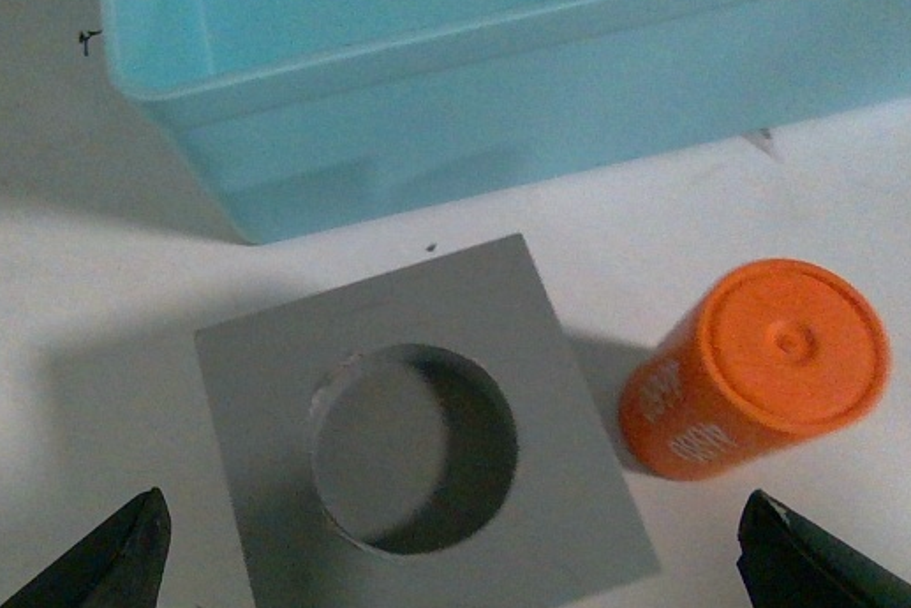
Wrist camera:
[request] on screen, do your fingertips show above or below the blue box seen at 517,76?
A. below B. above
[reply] A
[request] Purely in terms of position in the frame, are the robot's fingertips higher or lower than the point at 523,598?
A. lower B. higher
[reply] B
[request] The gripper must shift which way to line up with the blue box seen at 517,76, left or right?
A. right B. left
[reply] A
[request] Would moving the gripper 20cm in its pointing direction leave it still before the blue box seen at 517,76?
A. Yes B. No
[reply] B
